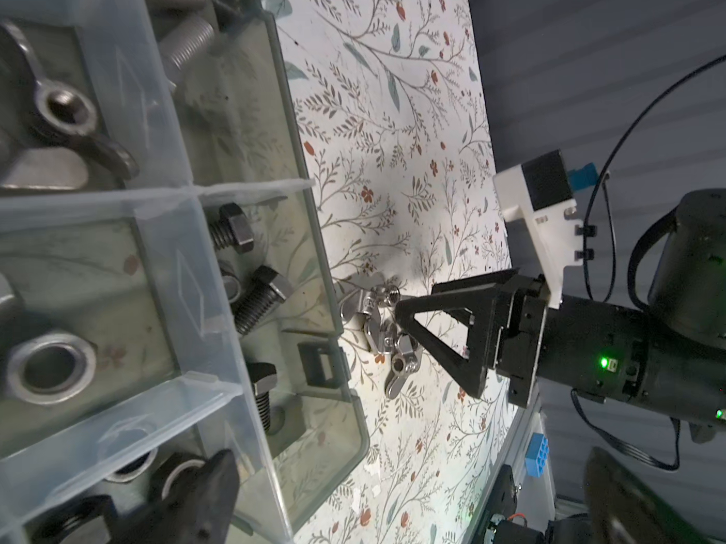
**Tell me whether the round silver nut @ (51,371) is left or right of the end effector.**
left

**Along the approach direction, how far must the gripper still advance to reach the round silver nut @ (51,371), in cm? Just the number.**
4.0

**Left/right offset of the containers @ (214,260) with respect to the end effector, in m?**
left: 0.071

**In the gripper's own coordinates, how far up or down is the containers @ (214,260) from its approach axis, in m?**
up: 0.033

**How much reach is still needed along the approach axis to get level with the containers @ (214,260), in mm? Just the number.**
57

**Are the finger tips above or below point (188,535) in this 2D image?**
above

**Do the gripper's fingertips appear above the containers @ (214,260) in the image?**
no

